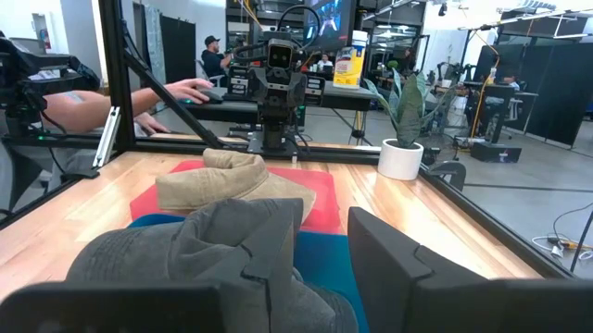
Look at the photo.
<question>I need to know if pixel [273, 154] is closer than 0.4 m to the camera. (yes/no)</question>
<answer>no</answer>
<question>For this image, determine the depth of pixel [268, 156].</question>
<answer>0.75 m</answer>
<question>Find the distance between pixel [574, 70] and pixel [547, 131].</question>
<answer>0.93 m</answer>
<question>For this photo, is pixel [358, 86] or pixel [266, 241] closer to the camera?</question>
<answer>pixel [266, 241]</answer>
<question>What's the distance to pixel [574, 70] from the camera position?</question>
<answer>4.41 m</answer>
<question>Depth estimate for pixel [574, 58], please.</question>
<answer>4.39 m</answer>
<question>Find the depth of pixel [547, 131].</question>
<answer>4.77 m</answer>
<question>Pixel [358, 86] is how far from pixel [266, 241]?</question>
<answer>1.22 m</answer>
